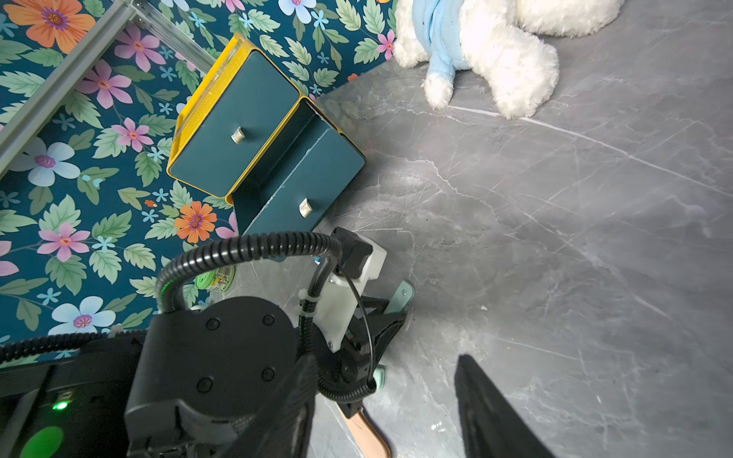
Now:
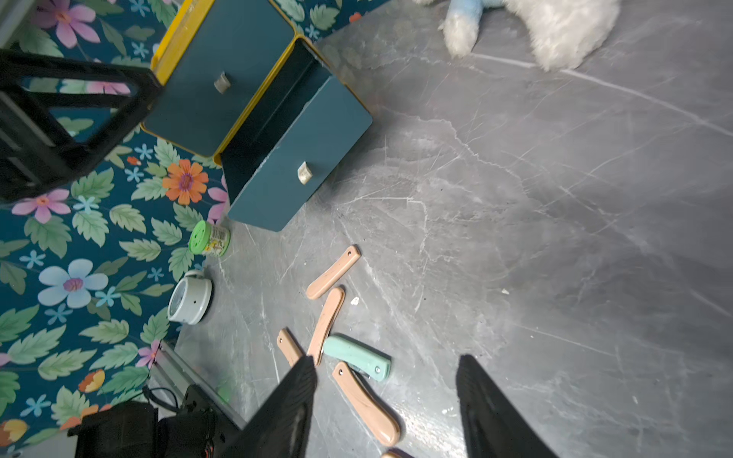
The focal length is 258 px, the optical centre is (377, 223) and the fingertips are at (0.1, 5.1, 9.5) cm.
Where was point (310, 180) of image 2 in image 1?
[310, 214]
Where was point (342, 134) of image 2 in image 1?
[338, 174]
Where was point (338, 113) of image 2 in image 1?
[335, 157]
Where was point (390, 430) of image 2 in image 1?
[381, 454]
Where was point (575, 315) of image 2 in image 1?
[543, 325]
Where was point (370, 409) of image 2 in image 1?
[364, 431]
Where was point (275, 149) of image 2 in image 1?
[281, 187]
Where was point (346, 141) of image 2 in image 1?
[342, 180]
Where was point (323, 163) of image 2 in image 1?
[322, 199]
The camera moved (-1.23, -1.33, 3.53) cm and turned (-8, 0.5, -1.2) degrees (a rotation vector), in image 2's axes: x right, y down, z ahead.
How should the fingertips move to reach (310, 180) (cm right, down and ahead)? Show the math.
Match in image 1: (310, 214)
Lens distortion: small
Without the rotation = (310, 214) rotated by (8, -0.5, 1.2) degrees = (307, 176)
Shift in y = 176 − 180 = -4 px, too small to triangulate
Estimated depth ≈ 30.4 cm
Right of the camera ≈ -7.9 cm
Down from the camera ≈ -4.7 cm
Offset = (right, down, depth) − fingertips = (-7.9, -4.7, 30.4) − (0.1, 5.1, 9.5) = (-8.0, -9.8, 20.9) cm
Between the fingers? no
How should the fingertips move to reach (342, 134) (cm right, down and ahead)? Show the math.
Match in image 1: (338, 174)
Lens distortion: small
Without the rotation = (338, 174) rotated by (8, -0.5, 1.2) degrees = (336, 134)
Shift in x = 336 − 342 = -6 px, too small to triangulate
Estimated depth ≈ 28.7 cm
Right of the camera ≈ -3.9 cm
Down from the camera ≈ -9.3 cm
Offset = (right, down, depth) − fingertips = (-3.9, -9.3, 28.7) − (0.1, 5.1, 9.5) = (-4.0, -14.4, 19.2) cm
Between the fingers? no
